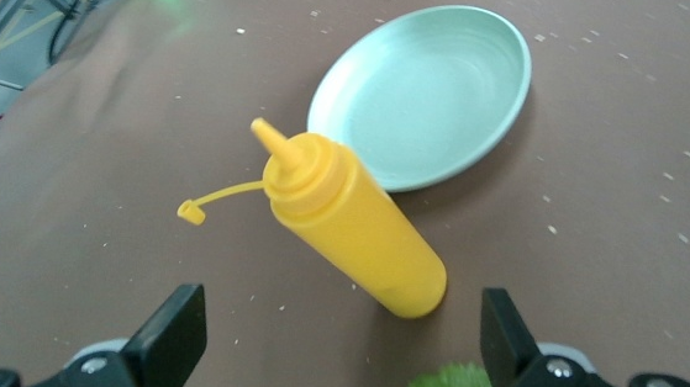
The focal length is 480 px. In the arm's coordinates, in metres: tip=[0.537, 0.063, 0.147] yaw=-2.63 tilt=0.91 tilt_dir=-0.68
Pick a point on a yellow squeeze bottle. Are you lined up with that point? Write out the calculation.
Yellow squeeze bottle: pixel (328, 200)
Going straight down, the gripper lands at: (474, 384)
Error right in the image ≈ -0.018 m
Error up in the image ≈ 0.052 m
Image right, in the arm's axes = (cos(yaw), sin(yaw)) = (cos(-2.63), sin(-2.63)) = (-0.872, -0.490)
Image up, in the arm's axes = (-sin(yaw), cos(yaw)) = (0.490, -0.872)
Move = error right × image right + error up × image up = -0.018 × (-0.872, -0.490) + 0.052 × (0.490, -0.872) = (0.041, -0.037) m
Target = tip + move = (0.537, 0.063) + (0.041, -0.037) = (0.578, 0.026) m
Length of the move = √(0.041² + (-0.037)²) = 0.055 m
Lined up (within 0.02 m)? 0.055 ≥ 0.02, so no
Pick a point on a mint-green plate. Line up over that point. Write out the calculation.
Mint-green plate: pixel (423, 95)
Going straight down, the gripper lands at: (474, 384)
Error right in the image ≈ -0.012 m
Error up in the image ≈ 0.234 m
Image right, in the arm's axes = (cos(yaw), sin(yaw)) = (cos(-2.63), sin(-2.63)) = (-0.872, -0.490)
Image up, in the arm's axes = (-sin(yaw), cos(yaw)) = (0.490, -0.872)
Move = error right × image right + error up × image up = -0.012 × (-0.872, -0.490) + 0.234 × (0.490, -0.872) = (0.125, -0.198) m
Target = tip + move = (0.537, 0.063) + (0.125, -0.198) = (0.662, -0.135) m
Length of the move = √(0.125² + (-0.198)²) = 0.234 m
Lined up already (within 0.02 m)? 0.234 ≥ 0.02, so no
